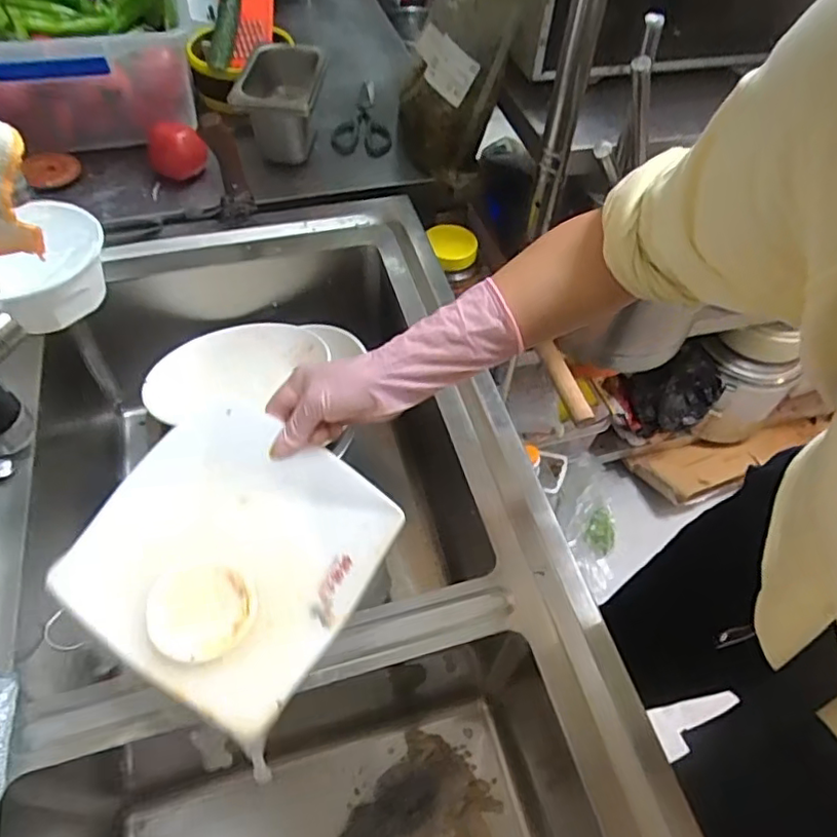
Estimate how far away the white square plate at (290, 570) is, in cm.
47.2
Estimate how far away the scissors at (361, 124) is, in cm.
99.2
